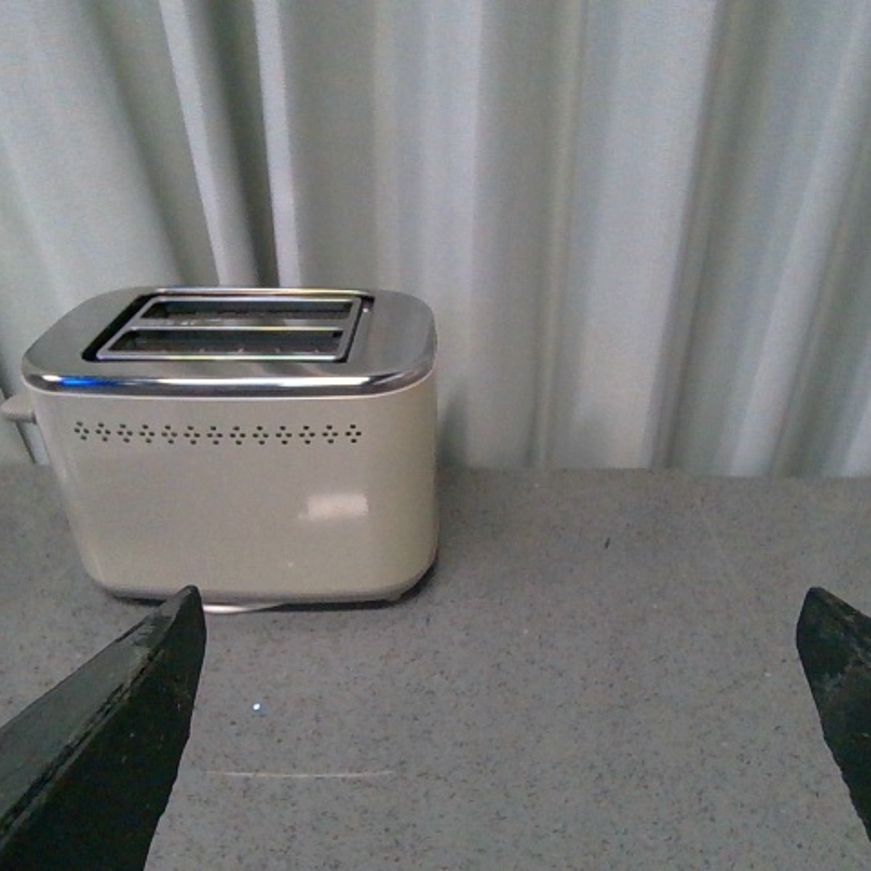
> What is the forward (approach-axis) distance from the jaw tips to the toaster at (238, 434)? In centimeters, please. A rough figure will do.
29 centimeters.
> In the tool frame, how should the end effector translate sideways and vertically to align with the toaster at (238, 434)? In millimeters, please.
Move the gripper 118 millimeters to the left and 134 millimeters down.
